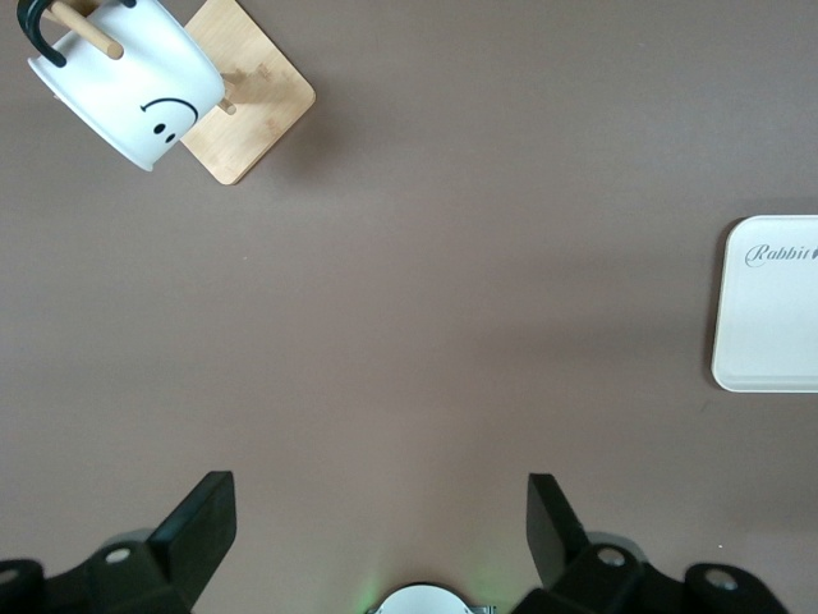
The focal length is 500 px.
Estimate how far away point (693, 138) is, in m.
0.577
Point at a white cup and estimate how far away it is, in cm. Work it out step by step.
Pixel: (143, 99)
Opposite edges: (83, 119), (178, 25)
Span in the image = sqrt((178 - 83)^2 + (119 - 25)^2) = 134 px
True span: about 8.9 cm
Distance from the camera = focal length * true span / span in the image = 500 * 8.9 / 134 = 33.2 cm
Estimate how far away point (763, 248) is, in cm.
59.2
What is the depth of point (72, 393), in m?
0.688
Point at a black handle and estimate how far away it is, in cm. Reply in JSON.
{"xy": [30, 24], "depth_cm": 29.4}
